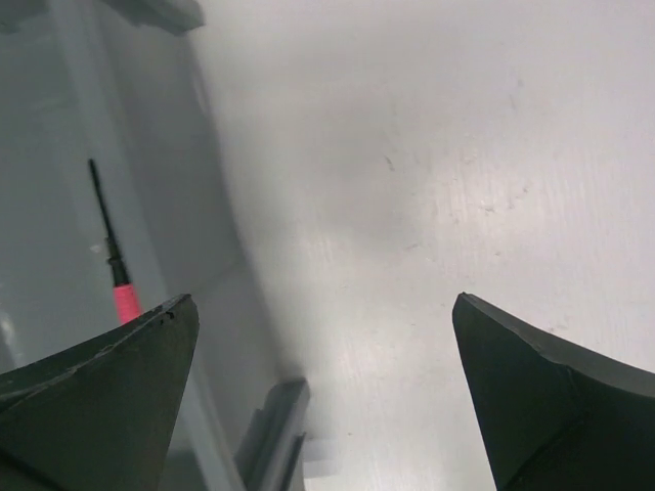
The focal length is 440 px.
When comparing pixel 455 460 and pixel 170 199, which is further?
pixel 455 460

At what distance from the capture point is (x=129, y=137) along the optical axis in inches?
7.99

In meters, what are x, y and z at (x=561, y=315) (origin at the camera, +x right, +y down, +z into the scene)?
(0.189, 0.057, 0.353)

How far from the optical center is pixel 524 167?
0.34 meters

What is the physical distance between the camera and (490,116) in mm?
331

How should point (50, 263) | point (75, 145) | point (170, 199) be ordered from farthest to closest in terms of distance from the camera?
point (50, 263), point (75, 145), point (170, 199)

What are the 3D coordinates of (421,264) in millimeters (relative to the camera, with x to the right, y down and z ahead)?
(76, 15, 358)

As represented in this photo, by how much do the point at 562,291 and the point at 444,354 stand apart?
0.11 m

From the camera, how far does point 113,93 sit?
0.20 meters

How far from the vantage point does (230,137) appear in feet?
1.17

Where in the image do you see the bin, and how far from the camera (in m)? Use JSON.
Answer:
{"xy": [18, 194], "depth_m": 0.381}

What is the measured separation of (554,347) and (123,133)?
18.8 cm

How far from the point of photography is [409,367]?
376 mm

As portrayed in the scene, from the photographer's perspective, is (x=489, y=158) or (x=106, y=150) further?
(x=489, y=158)

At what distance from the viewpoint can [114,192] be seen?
198mm

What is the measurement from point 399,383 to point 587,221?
0.20 meters

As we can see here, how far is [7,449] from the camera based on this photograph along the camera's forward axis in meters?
0.06

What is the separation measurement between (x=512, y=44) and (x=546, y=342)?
29.2 cm
